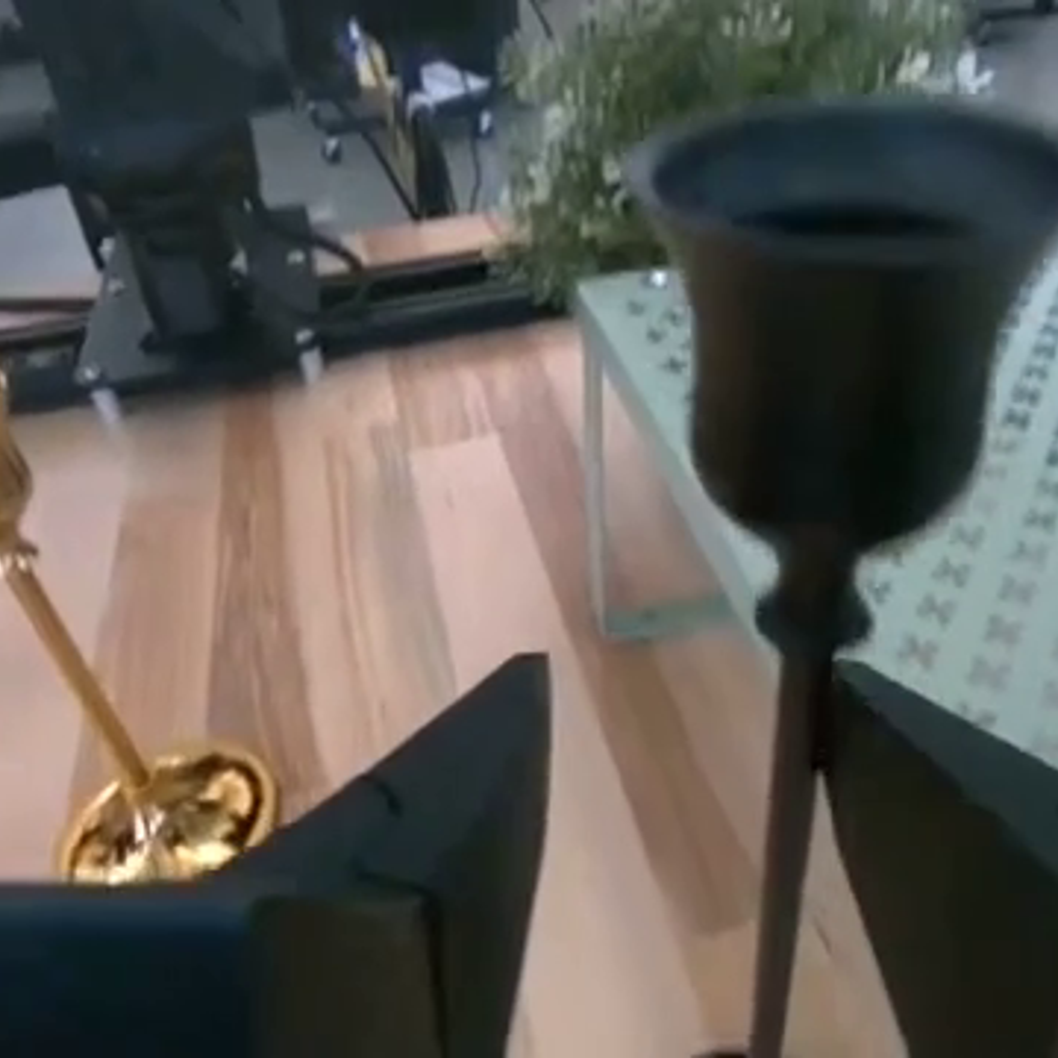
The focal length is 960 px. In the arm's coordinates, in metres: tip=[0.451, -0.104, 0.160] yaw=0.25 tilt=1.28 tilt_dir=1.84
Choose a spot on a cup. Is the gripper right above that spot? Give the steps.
Cup: pixel (859, 280)
Going straight down, the gripper lands at: (688, 695)
Error right in the picture: about 0.012 m
Error up in the picture: about -0.009 m, ignoring height (the point only appears above the landing spot because of the viewpoint)
Picture right, in the arm's axes = (cos(yaw), sin(yaw)) = (cos(0.25), sin(0.25)) = (0.969, 0.247)
Picture up, in the arm's axes = (-sin(yaw), cos(yaw)) = (-0.247, 0.969)
Move = error right * picture right + error up * picture up = 0.012 * (0.969, 0.247) + (-0.009) * (-0.247, 0.969) = (0.014, -0.006) m
New position = tip + move = (0.451, -0.104) + (0.014, -0.006) = (0.465, -0.110) m
Distance to move = sqrt(0.014^2 + (-0.006)^2) = 0.015 m
Lined up (within 0.02 m)? 0.015 < 0.02, so yes
